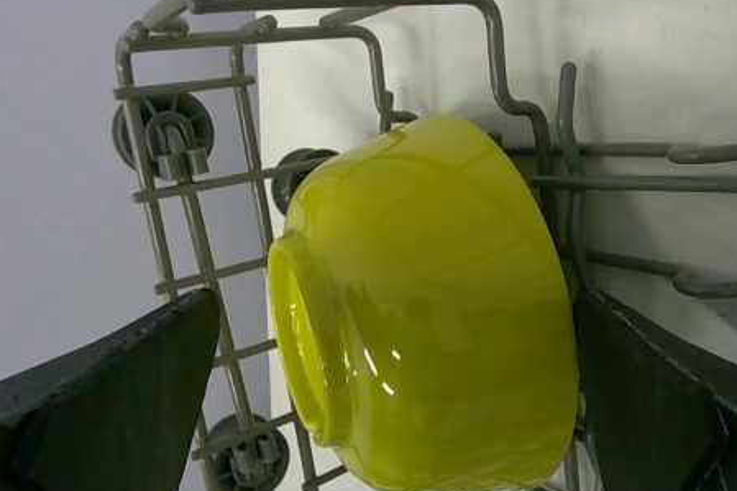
Measured from the camera, the grey roller wheel at x=253, y=467 is 21.5 cm away.
The jaws are nearer to one of the dish rack at x=161, y=127 and the lime-yellow bowl at x=421, y=298, namely the lime-yellow bowl.
To reach the grey roller wheel at x=253, y=467, the hand has to go left.
